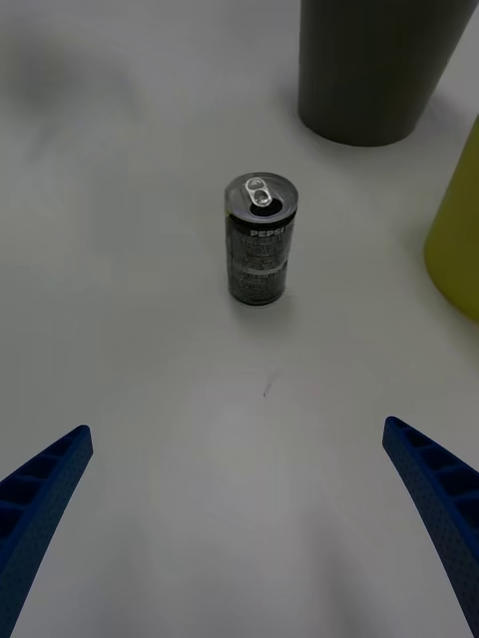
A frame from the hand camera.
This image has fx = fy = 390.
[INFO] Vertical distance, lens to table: 278 millimeters.
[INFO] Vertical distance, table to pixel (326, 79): 67 millimeters.
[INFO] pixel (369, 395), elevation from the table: 0 millimeters.
